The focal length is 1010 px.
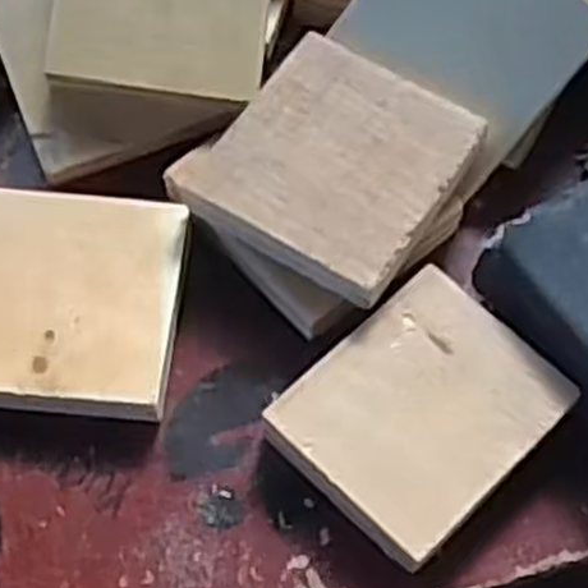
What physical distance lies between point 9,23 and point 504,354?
0.788 ft

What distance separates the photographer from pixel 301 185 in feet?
1.284

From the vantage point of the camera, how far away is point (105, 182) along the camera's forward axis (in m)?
0.427

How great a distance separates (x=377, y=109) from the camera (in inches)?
16.02

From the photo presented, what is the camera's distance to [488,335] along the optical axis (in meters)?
0.376

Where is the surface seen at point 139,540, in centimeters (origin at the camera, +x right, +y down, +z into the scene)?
(-5.5, 8.8, 36.0)

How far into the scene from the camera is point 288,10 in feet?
1.522

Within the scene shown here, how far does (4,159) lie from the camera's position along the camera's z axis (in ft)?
1.448

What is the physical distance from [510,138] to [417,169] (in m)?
0.049

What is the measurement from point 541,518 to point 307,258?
5.06 inches

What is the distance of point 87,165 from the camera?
0.424m

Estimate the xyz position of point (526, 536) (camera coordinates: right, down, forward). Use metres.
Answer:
(0.084, 0.088, 0.361)

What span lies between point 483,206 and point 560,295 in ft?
0.259

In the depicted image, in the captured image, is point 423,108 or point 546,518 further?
point 423,108

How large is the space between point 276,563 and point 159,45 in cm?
20.8

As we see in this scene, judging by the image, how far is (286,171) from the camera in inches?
15.52

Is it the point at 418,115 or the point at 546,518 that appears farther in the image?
the point at 418,115

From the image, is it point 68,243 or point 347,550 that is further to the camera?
point 68,243

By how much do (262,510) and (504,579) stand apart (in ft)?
0.297

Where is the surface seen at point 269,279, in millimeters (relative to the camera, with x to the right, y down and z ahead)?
(-9, -5, 390)

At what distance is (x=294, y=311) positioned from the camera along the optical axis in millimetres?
388
